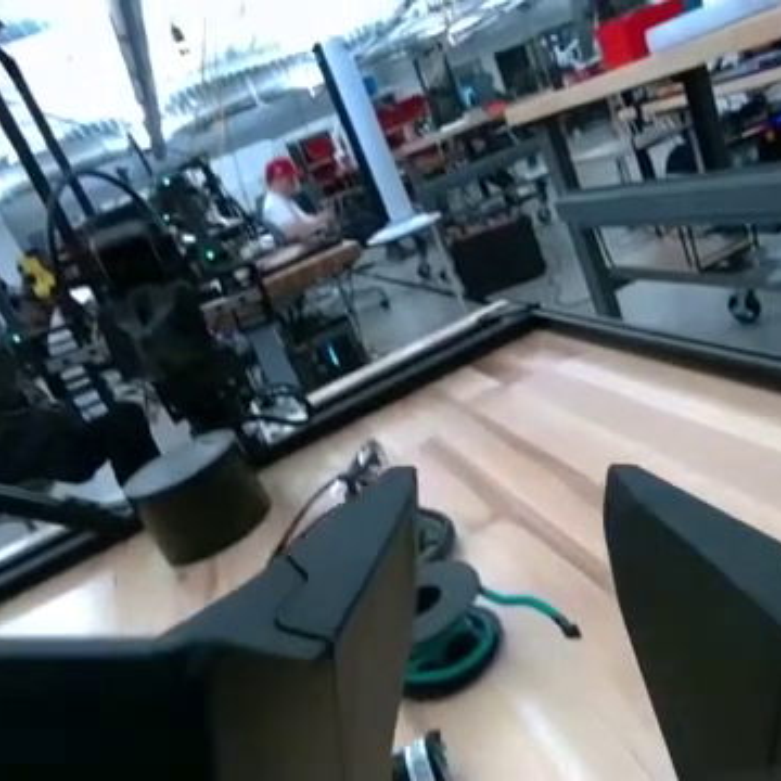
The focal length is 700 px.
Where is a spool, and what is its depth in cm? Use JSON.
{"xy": [198, 495], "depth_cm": 57.8}
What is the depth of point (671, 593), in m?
0.08
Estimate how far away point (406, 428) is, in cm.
69.4
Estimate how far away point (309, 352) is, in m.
2.78
